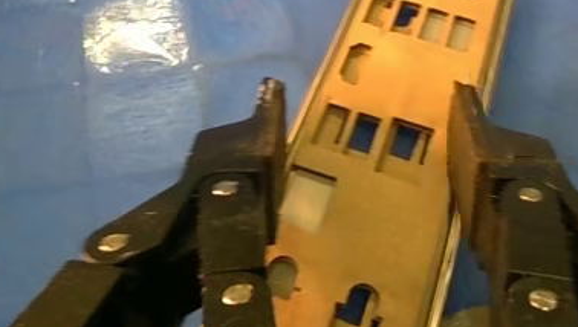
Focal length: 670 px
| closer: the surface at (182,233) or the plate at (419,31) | The surface at (182,233). |
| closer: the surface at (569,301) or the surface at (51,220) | The surface at (569,301). |
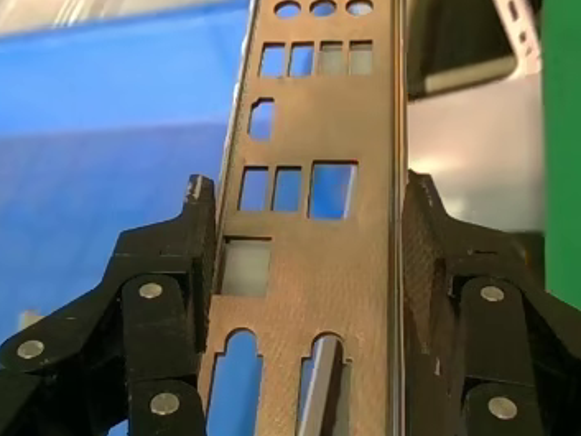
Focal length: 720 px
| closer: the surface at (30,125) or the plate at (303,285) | The plate at (303,285). |
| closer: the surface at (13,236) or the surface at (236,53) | The surface at (236,53). |
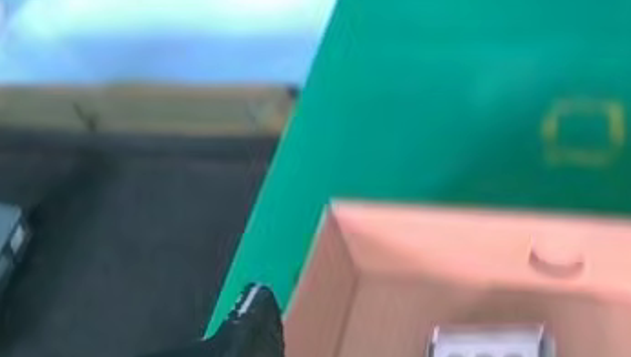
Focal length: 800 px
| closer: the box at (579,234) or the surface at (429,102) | The box at (579,234). |
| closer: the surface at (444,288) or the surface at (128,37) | The surface at (444,288). |
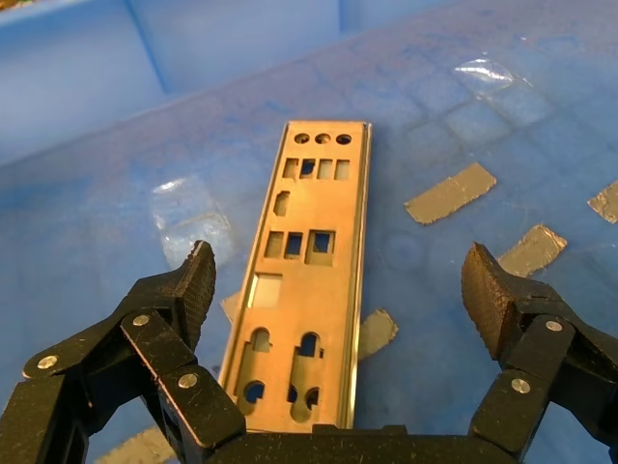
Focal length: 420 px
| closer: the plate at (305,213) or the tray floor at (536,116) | The plate. |
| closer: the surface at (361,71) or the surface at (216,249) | The surface at (216,249). |
